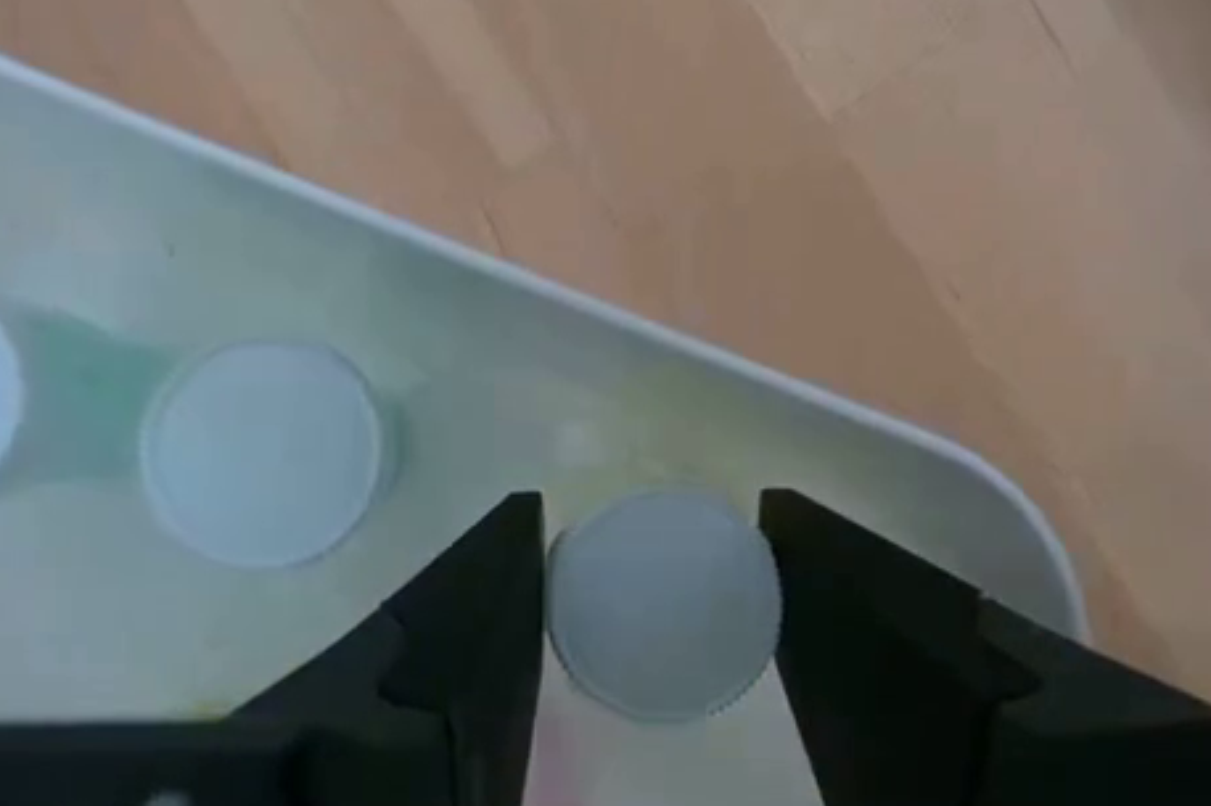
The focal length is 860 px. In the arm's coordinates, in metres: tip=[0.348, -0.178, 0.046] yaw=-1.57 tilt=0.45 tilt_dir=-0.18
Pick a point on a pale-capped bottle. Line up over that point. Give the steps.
Pale-capped bottle: pixel (657, 606)
Spot straight below the gripper: (657, 534)
Offset right in the picture ~ -0.003 m
Offset up in the picture ~ -0.007 m
Picture right, in the arm's axes = (cos(yaw), sin(yaw)) = (cos(-1.57), sin(-1.57)) = (0.001, -1.000)
Picture up, in the arm's axes = (-sin(yaw), cos(yaw)) = (1.000, 0.001)
Move = offset right * picture right + offset up * picture up = -0.003 * (0.001, -1.000) + (-0.007) * (1.000, 0.001) = (-0.007, 0.003) m
New position = tip + move = (0.348, -0.178) + (-0.007, 0.003) = (0.341, -0.175) m
Length of the move = sqrt((-0.007)**2 + 0.003**2) = 0.008 m
Lined up before moving (within 0.02 m)? 0.008 < 0.02, so yes
